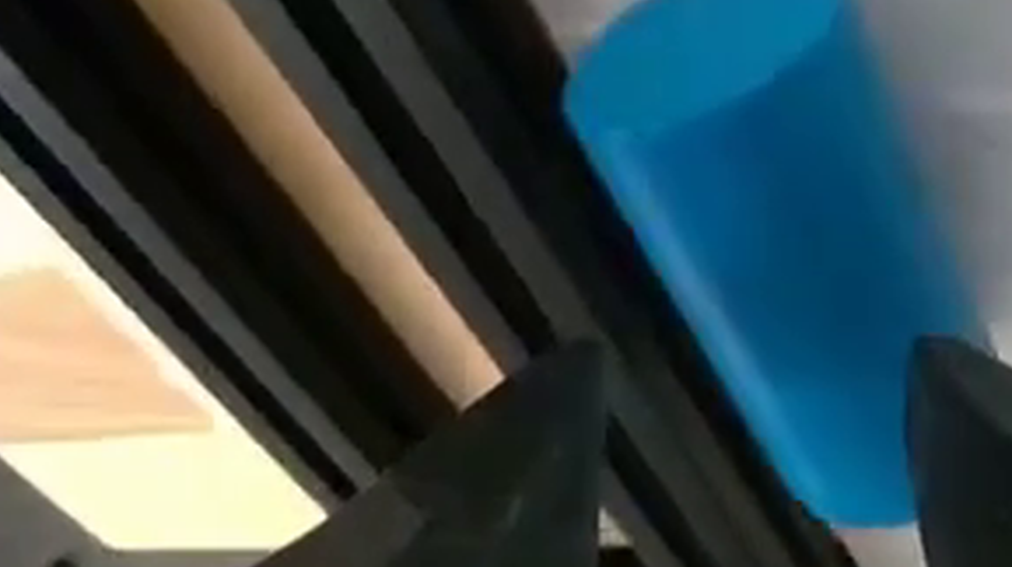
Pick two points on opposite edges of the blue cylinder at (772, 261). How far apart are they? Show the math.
Physical span ≈ 2.7 cm
Edge pixels: (675, 302), (927, 197)
Span in the image = √((927 - 675)² + (302 - 197)²) = 273 px
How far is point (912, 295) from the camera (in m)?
0.110
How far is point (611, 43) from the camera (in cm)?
11.0
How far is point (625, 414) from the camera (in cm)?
14.8
